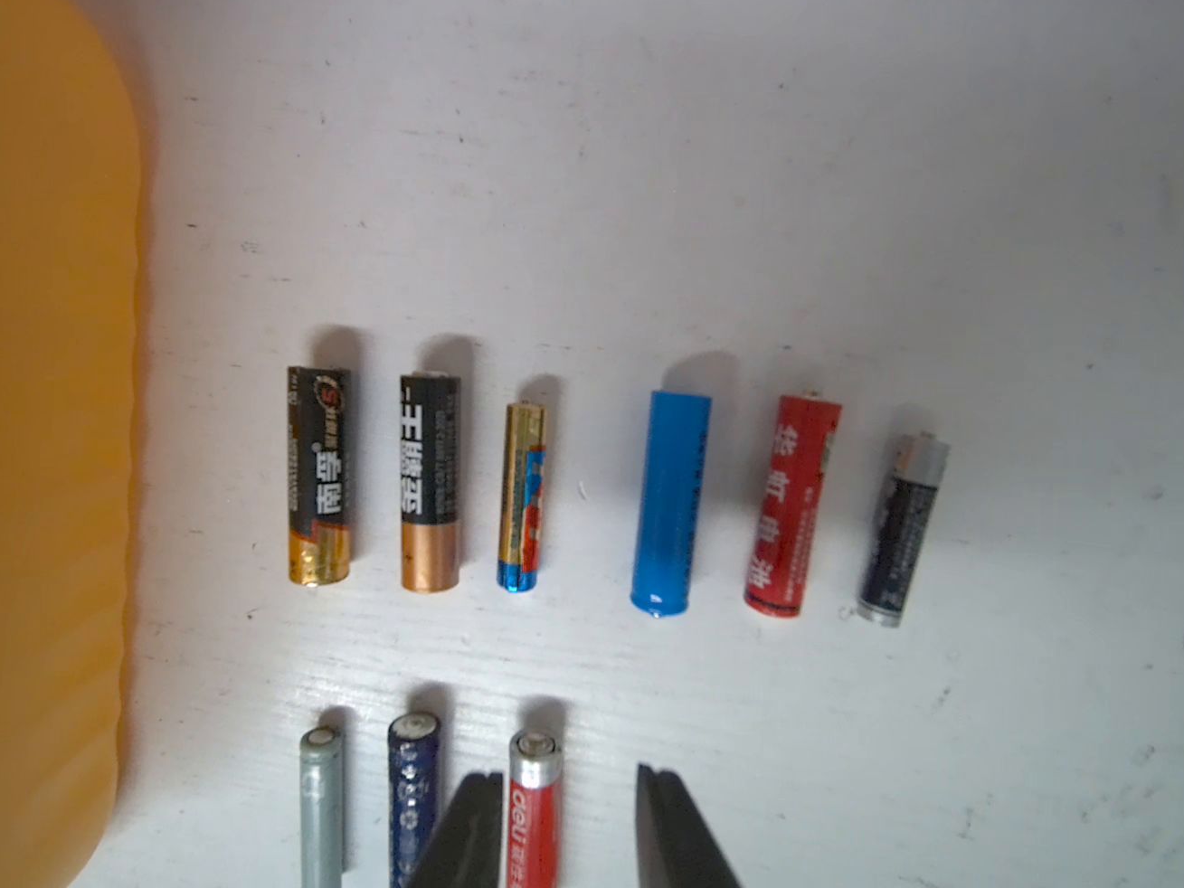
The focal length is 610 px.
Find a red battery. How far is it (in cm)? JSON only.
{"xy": [805, 432], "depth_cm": 13.3}
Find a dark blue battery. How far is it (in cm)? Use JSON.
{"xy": [678, 429], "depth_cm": 13.5}
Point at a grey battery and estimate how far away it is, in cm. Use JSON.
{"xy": [907, 500], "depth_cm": 13.8}
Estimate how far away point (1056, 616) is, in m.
0.147
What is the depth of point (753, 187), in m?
0.138
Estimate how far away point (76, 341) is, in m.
0.124
